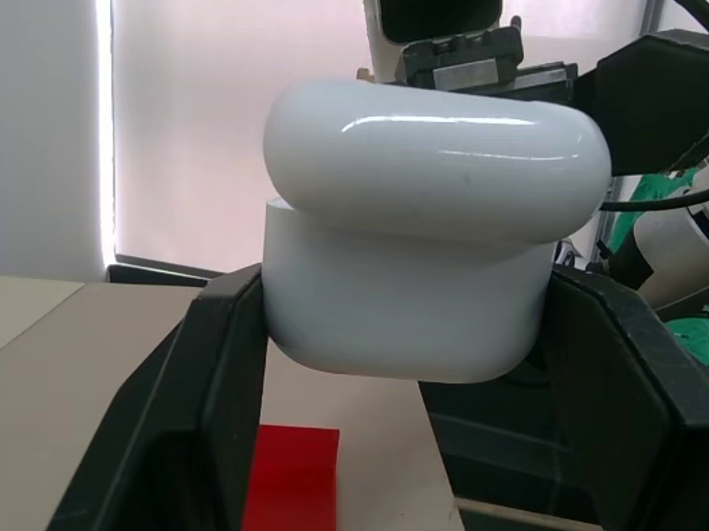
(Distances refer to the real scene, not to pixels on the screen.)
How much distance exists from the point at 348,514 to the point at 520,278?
0.266 metres

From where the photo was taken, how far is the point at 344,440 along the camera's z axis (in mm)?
374

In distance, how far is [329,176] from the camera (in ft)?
0.242

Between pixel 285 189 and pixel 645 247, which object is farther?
pixel 645 247

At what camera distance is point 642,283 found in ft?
1.046

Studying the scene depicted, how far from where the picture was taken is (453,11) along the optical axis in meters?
0.153

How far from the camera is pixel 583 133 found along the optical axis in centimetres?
7.6

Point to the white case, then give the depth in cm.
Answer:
(424, 244), 8.5 cm

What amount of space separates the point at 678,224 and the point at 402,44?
0.221 m

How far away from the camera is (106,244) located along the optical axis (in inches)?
47.58

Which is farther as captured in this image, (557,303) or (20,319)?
(20,319)

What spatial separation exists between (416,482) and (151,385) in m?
0.305

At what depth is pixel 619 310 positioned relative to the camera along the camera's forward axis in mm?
76

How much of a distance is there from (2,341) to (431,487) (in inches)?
16.25

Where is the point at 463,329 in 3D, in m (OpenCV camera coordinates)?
(0.018, 0.011, 0.089)

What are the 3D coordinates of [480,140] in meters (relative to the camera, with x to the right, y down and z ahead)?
(0.017, -0.017, 0.073)

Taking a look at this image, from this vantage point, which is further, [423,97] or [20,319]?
[20,319]

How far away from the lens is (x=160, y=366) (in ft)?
0.223
